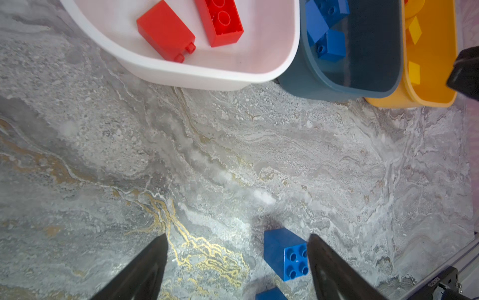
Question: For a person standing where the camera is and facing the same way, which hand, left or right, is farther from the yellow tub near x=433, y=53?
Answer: Left.

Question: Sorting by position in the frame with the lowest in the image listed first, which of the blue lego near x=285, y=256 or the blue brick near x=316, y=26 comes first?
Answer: The blue lego.

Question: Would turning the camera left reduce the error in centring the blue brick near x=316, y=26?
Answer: No.

